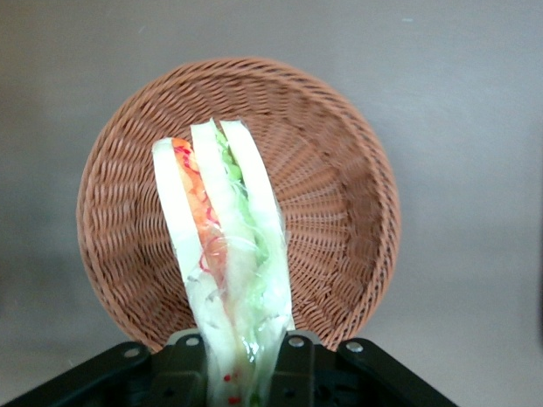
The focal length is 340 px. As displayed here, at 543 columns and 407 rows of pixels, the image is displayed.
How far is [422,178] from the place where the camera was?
13.33 inches

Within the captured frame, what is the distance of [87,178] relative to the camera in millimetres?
311

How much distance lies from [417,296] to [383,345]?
0.06 metres

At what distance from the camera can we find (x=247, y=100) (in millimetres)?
318

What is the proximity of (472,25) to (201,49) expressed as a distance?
265mm

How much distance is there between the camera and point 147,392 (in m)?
0.09

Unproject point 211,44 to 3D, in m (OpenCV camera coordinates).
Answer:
(-0.061, -0.161, 0.345)

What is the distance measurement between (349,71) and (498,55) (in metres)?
0.14

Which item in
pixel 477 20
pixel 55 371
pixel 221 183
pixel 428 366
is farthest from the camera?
pixel 55 371

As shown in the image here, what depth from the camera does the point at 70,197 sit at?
1.218ft

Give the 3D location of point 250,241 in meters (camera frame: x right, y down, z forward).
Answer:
(-0.008, 0.015, 0.132)

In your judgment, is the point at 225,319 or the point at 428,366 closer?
the point at 225,319

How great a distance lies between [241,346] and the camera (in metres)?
0.11

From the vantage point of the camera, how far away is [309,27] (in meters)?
0.34

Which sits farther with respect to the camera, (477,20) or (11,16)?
(11,16)

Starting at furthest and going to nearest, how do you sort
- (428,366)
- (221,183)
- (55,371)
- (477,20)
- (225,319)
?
(55,371) > (428,366) > (477,20) > (221,183) > (225,319)

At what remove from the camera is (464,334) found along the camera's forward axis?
0.35 m

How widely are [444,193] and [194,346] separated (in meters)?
0.30

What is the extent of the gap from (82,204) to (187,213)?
0.742 feet

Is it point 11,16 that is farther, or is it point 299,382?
point 11,16

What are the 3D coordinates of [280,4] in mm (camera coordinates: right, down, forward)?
(9, -197, 336)

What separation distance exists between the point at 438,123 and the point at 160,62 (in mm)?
288

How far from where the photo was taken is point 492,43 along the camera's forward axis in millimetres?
323
